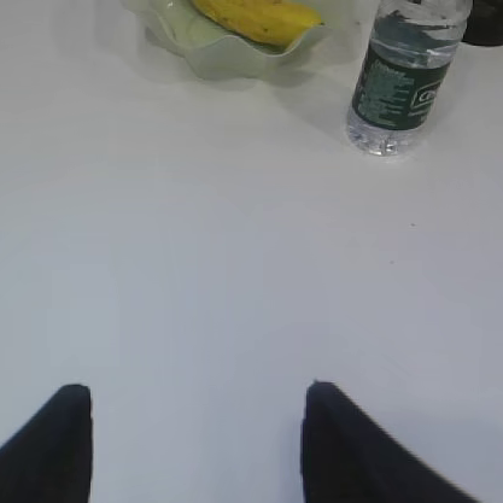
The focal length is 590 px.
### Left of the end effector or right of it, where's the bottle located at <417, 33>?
right

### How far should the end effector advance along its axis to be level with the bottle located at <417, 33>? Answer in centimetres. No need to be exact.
32 cm

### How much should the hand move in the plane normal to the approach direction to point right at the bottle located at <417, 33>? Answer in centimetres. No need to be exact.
right: 15 cm and up: 8 cm

